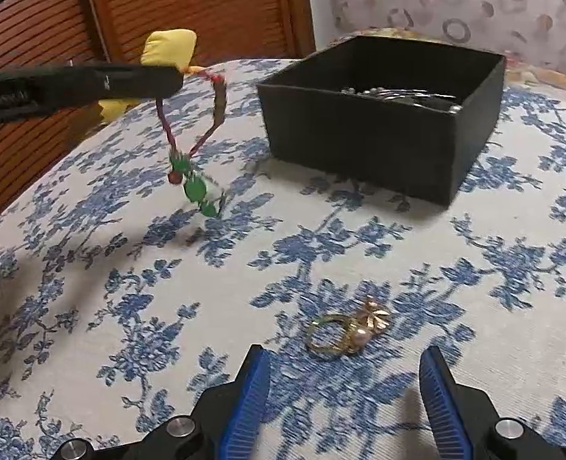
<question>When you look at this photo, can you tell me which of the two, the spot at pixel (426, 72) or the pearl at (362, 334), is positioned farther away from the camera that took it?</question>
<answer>The spot at pixel (426, 72).</answer>
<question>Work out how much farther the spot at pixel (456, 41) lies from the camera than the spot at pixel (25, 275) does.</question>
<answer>About 149.9 centimeters.</answer>
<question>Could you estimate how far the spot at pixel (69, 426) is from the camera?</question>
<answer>About 13.9 centimeters.</answer>
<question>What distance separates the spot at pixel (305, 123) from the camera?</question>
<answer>About 21.8 centimeters.</answer>
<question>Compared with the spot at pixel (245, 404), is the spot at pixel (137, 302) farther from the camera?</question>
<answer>Yes.</answer>
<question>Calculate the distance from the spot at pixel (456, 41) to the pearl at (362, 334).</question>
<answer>About 213.4 centimeters.</answer>
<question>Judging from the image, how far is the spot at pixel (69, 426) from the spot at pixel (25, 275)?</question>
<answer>About 14.6 centimeters.</answer>
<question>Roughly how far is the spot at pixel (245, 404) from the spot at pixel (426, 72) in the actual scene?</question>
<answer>About 27.2 centimeters.</answer>
